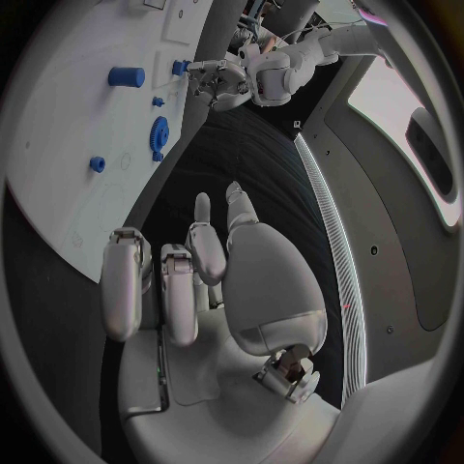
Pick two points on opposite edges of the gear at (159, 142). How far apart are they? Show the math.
Physical span ≈ 7.7 cm
Edge pixels: (159, 117), (159, 161)
Span in pixels = 161 - 117 = 44 px
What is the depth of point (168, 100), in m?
0.201
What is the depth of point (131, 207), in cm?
21.9
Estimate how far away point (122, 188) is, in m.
0.169
